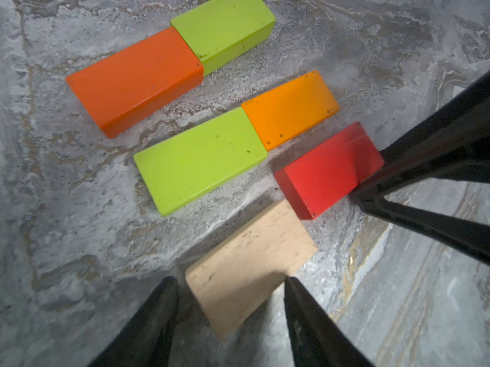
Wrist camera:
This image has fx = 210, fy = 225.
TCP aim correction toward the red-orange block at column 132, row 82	left: 46 millimetres, up: 80 millimetres
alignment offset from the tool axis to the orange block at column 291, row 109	right: 32 millimetres, up: 67 millimetres
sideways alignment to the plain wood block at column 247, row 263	right: 7 millimetres
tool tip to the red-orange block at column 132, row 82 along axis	41 millimetres
